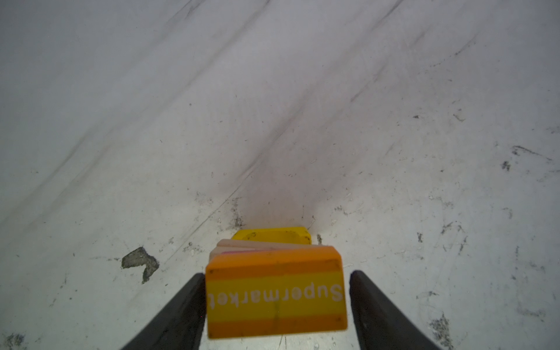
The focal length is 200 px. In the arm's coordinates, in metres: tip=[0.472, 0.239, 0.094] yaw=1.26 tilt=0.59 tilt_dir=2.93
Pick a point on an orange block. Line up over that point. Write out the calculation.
Orange block: pixel (276, 297)
Where the gripper would land: (274, 281)
Offset right in the image: about 0.001 m
Offset up in the image: about -0.001 m
Image right, in the arm's axes = (cos(yaw), sin(yaw)) = (cos(1.26), sin(1.26)) = (0.306, 0.952)
Image up, in the arm's axes = (-sin(yaw), cos(yaw)) = (-0.952, 0.306)
Move = offset right * image right + offset up * image up = 0.001 * (0.306, 0.952) + (-0.001) * (-0.952, 0.306) = (0.001, 0.001) m
Goal = tip + move = (0.472, 0.239) + (0.001, 0.001) = (0.473, 0.240) m
Length of the move = sqrt(0.001^2 + 0.001^2) = 0.001 m
Already lined up (within 0.02 m)? 0.001 < 0.02, so yes
